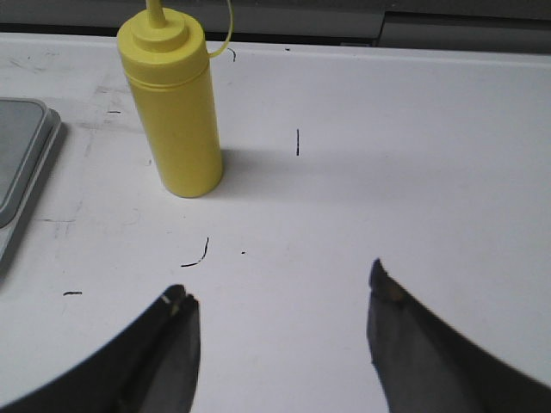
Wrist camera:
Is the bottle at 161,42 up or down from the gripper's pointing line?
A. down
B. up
B
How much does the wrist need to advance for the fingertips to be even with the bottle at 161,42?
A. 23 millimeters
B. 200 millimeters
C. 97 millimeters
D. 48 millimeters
B
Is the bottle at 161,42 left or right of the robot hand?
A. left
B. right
A
